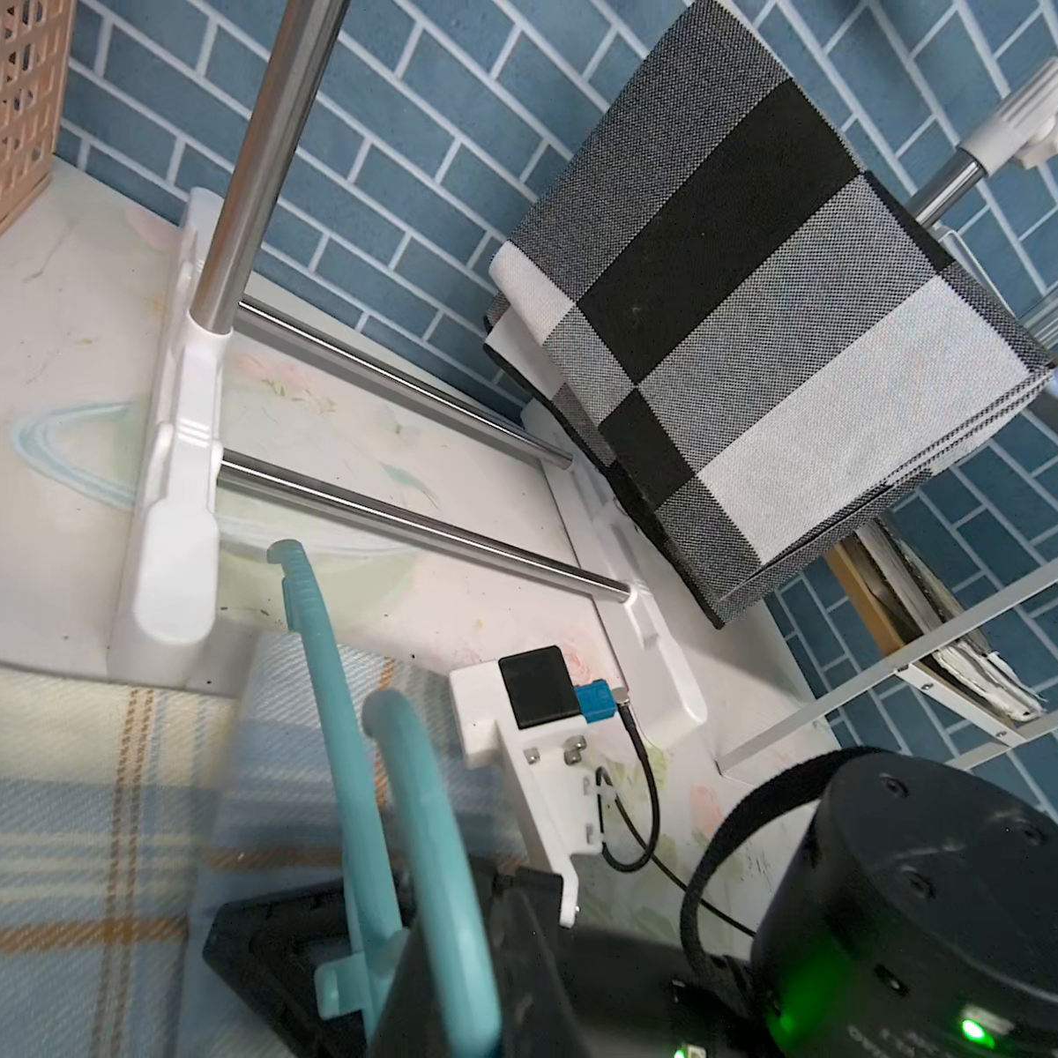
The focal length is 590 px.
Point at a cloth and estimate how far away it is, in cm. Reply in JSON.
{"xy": [760, 343], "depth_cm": 39.5}
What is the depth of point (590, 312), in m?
0.442
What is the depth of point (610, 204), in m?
0.419
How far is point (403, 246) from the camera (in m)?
0.547
